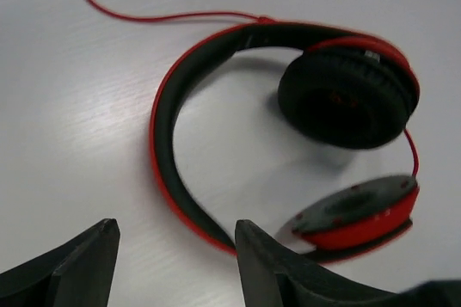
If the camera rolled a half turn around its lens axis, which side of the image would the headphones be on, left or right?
left
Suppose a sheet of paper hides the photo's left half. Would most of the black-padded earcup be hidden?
no
